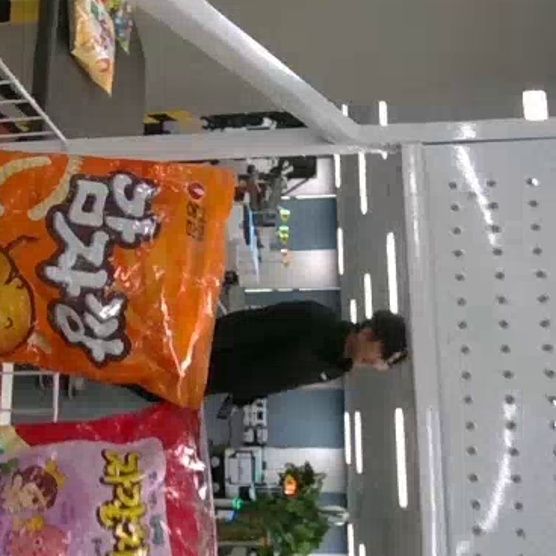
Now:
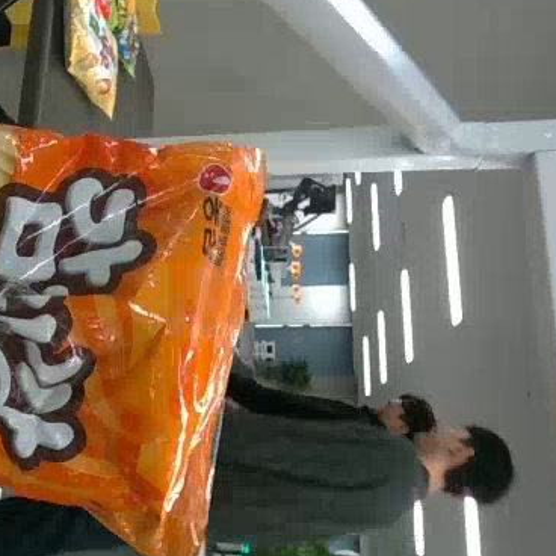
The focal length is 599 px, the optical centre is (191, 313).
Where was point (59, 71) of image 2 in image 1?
[65, 54]
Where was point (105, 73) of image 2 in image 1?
[104, 53]
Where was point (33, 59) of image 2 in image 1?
[43, 45]
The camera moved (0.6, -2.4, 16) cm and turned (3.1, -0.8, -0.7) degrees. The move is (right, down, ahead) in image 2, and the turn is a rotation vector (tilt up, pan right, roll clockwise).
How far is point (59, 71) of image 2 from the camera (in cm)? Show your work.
Match in image 1: (65, 54)
Lens distortion: small
With the camera's turn undone = (65, 54) rotated by (-3.1, 0.8, 0.7) degrees = (79, 91)
Shift in x = 79 - 59 = 20 px
Pixels from centre = 79 - 191 = -112 px
Depth = (focal length * move right - pixels from centre * move ahead) / shift = (599 * 0.6 - (-112) * 16) / 20 = (359.4 - (-1792)) / 20 = 2151.4 / 20 = 107.6 cm
